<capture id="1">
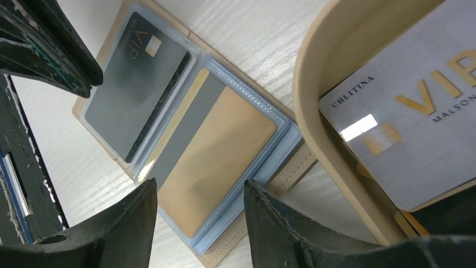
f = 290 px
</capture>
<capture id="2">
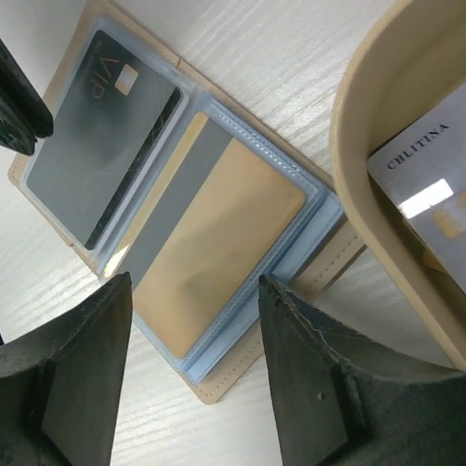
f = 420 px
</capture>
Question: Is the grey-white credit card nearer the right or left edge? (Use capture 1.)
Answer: Left.

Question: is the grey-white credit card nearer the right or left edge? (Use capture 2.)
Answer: Left.

